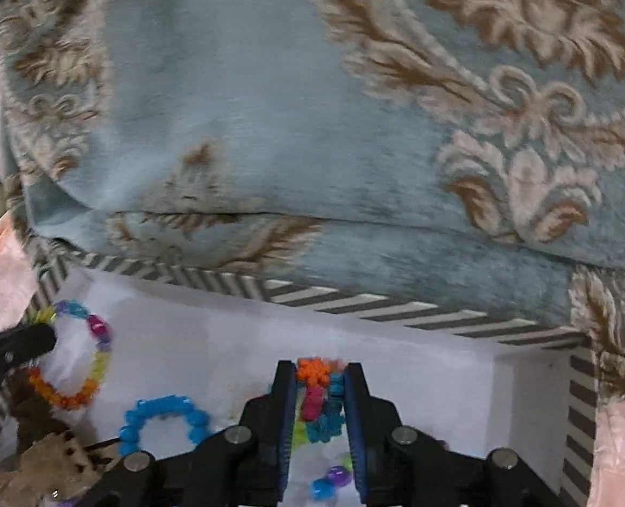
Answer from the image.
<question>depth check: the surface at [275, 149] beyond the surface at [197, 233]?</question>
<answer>no</answer>
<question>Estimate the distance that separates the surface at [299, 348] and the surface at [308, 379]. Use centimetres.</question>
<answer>about 3.4 centimeters</answer>
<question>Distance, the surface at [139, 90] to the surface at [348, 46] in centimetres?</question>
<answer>about 12.7 centimeters</answer>
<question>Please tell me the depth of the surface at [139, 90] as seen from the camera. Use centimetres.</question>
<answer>about 16.3 centimeters</answer>
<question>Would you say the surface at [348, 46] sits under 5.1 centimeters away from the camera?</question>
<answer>no</answer>
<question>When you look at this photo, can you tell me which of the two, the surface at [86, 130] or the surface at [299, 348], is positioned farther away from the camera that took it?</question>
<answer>the surface at [86, 130]</answer>
